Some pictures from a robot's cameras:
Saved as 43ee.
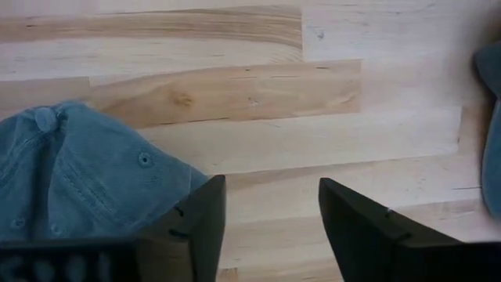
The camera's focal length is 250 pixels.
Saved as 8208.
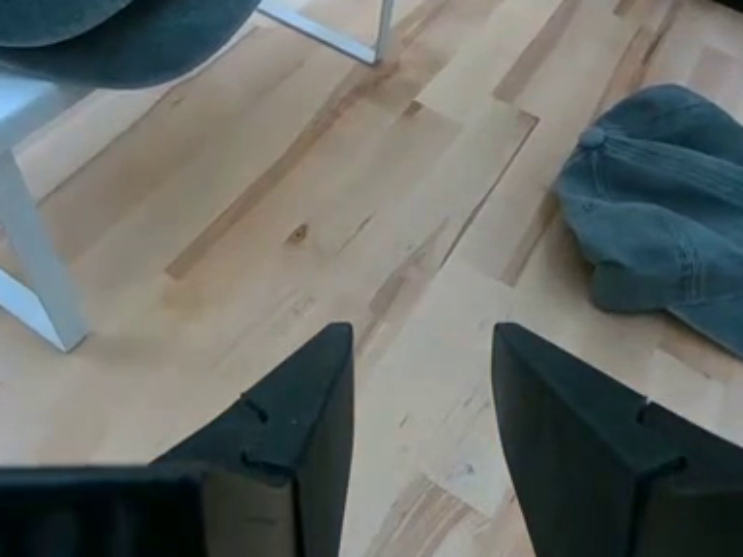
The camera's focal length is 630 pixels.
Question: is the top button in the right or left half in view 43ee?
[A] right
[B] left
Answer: [B]

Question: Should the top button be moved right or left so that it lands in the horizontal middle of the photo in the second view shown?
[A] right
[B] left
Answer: [B]

